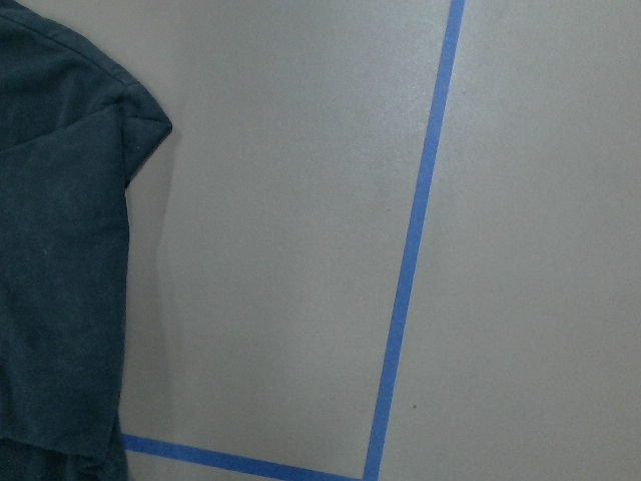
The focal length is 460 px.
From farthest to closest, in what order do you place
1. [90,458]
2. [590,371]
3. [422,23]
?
1. [422,23]
2. [590,371]
3. [90,458]

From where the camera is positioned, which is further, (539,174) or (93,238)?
(539,174)

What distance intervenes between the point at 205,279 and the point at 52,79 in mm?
179

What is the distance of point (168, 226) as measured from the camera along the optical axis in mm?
320

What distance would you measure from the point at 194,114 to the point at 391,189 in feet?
0.49

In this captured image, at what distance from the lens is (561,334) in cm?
31.5

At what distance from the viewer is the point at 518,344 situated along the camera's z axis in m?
0.31

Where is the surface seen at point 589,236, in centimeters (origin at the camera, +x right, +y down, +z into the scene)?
(18.7, -0.1, 32.3)

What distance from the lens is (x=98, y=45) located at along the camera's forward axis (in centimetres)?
33.4

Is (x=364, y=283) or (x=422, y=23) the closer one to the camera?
(x=364, y=283)

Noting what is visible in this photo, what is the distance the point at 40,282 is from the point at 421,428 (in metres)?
0.27

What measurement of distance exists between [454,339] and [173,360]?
7.43 inches

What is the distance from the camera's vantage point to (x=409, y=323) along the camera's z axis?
0.31m

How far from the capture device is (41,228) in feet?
1.01

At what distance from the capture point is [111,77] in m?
0.32

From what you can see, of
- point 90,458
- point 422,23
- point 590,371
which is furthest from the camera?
point 422,23

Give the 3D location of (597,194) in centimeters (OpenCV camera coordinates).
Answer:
(19.5, -3.1, 32.7)

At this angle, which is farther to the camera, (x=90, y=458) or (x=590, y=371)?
(x=590, y=371)

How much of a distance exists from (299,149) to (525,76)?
17.2cm

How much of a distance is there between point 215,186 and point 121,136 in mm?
71

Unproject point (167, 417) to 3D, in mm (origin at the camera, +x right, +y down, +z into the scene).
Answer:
(-101, 117, 305)

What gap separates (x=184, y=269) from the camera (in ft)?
1.04

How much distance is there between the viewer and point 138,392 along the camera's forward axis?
307mm
